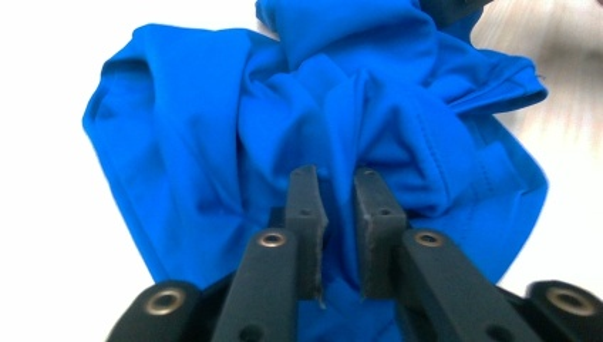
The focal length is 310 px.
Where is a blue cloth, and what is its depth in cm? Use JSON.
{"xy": [226, 106], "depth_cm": 11.1}
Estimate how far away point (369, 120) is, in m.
0.102
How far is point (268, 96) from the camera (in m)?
0.120
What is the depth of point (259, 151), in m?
0.101
